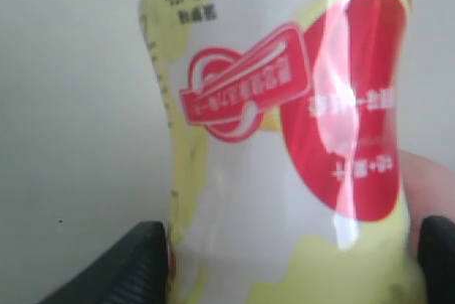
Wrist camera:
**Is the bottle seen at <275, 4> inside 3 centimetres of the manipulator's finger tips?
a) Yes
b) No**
b

